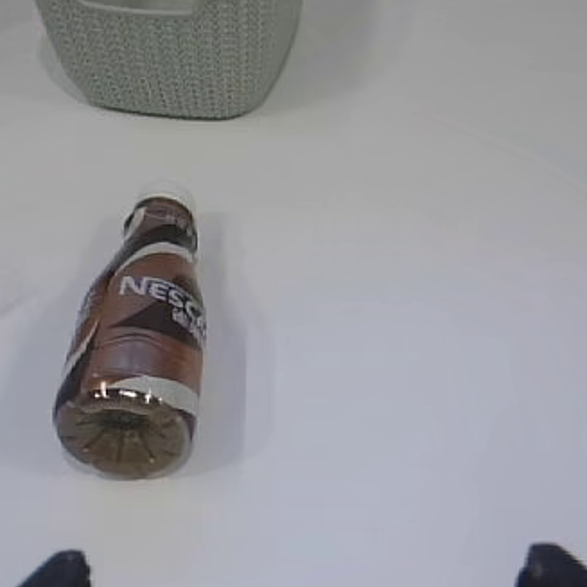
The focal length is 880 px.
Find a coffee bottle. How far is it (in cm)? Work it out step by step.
Pixel: (131, 386)
Edge pixels: (79, 317), (203, 342)
Size in the image = √((203 − 79)² + (342 − 317)²) = 126 px
Real size ≈ 5.3 cm
Distance = focal length × real size / size in the image = 880 × 5.3 / 126 = 37.0 cm
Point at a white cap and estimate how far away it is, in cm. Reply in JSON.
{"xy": [171, 189], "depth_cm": 45.3}
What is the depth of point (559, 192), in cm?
50.8
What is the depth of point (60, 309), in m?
0.45
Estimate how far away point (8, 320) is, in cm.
44.4
